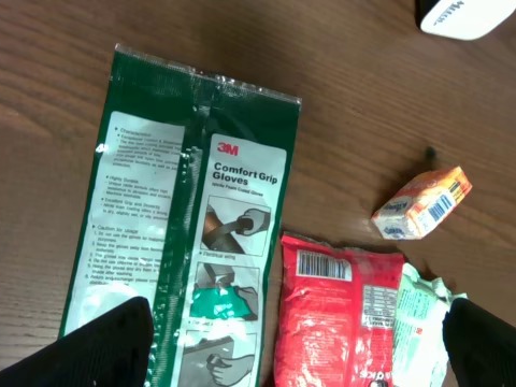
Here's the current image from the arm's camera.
[request] How far to the side of the end effector does the green glove pack @ (194,146) lie?
[A] right: 7.4 centimeters
[B] left: 7.4 centimeters
[reply] B
[request] For this image, determine the depth of the green glove pack @ (194,146).
[A] 8.8 centimeters
[B] 12.6 centimeters
[C] 17.8 centimeters
[D] 25.4 centimeters
[reply] D
[request] How much must you move, and which ways, to put your fingers on the red stick packet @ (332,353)?
[A] right: 2.8 centimeters, then down: 14.8 centimeters, then forward: 11.0 centimeters
[B] right: 2.8 centimeters, then up: 14.8 centimeters, then forward: 11.0 centimeters
[C] left: 2.8 centimeters, then up: 14.8 centimeters, then forward: 11.0 centimeters
[D] left: 2.8 centimeters, then down: 14.8 centimeters, then forward: 11.0 centimeters
[reply] A
[request] How big is the gap between the gripper tips and the small orange box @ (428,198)?
[A] 21.6 centimeters
[B] 35.8 centimeters
[reply] A
